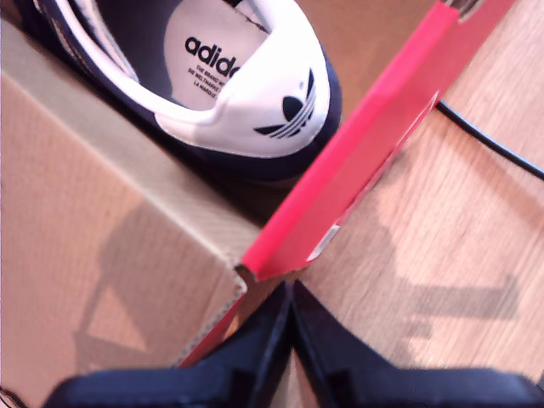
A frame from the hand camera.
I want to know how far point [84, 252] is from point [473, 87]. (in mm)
Roughly 192 millimeters.

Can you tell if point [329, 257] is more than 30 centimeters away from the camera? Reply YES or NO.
NO.

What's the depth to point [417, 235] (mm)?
Somewhere near 195 millimeters.

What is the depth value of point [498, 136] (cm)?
About 19.0 centimeters from the camera.

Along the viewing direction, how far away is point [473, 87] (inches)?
I'd say 7.7 inches.

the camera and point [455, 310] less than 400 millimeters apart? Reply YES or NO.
YES.

